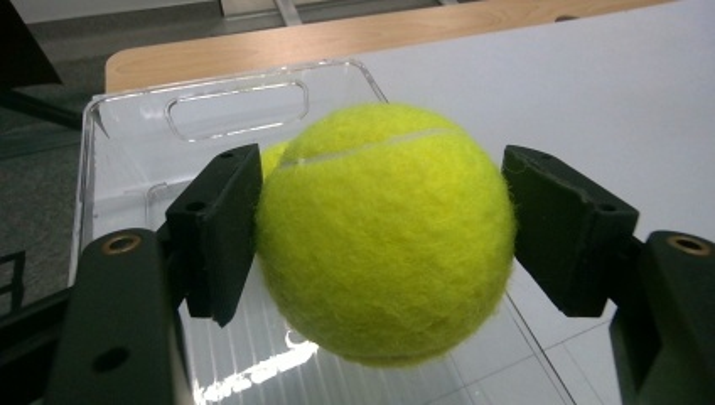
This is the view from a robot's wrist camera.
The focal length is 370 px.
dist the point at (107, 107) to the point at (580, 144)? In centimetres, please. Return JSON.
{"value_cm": 34.7}

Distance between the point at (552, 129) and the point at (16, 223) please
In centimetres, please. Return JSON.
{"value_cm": 124.3}

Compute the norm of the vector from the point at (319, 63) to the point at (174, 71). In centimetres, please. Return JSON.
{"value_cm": 21.5}

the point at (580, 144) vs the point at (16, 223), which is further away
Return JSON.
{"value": "point at (16, 223)"}

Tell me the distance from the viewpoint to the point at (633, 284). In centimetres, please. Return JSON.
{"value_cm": 7.2}

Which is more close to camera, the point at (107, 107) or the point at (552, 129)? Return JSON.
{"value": "point at (107, 107)"}

